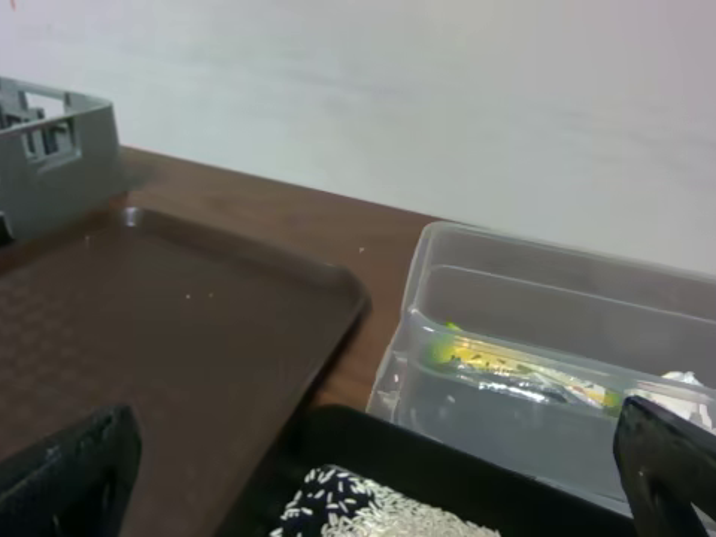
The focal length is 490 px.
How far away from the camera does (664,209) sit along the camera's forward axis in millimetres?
538

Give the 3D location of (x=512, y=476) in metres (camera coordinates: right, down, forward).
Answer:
(0.083, 0.111, 0.257)

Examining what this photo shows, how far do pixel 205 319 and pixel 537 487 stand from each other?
265 mm

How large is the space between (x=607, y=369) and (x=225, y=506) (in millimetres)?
263

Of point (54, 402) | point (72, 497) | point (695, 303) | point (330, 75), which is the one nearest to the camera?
point (72, 497)

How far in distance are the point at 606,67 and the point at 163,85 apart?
1.792ft

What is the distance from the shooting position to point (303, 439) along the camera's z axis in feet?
0.946

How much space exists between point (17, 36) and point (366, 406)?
737 millimetres

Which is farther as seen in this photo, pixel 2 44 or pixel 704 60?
pixel 2 44

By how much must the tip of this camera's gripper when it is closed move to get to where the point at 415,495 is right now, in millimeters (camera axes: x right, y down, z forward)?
(31, 93, 176)

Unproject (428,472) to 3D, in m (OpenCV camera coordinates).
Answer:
(0.040, 0.114, 0.270)

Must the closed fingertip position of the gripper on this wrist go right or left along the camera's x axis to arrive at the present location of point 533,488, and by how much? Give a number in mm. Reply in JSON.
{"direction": "right", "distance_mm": 91}

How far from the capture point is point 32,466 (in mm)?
70

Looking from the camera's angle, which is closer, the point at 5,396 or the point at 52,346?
the point at 5,396

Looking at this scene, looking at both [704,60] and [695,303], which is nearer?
[695,303]

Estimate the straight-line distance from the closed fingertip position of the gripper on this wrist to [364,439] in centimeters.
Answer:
19.7

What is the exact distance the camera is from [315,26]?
1.838 ft

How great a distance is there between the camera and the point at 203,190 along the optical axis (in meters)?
0.613

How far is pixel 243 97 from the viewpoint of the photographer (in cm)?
62.8

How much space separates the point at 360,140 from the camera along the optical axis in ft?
1.995

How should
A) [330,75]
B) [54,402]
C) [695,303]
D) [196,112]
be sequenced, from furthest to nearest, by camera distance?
[196,112] > [330,75] > [695,303] > [54,402]

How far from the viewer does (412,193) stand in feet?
2.032

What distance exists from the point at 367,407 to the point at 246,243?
23.6 centimetres

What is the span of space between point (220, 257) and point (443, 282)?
22.0cm

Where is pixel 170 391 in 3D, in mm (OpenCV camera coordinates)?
(-122, 80, 318)

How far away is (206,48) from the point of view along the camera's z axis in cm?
61.2

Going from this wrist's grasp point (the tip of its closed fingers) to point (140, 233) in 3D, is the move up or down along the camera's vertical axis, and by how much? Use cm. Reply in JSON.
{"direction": "up", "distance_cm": 7.0}
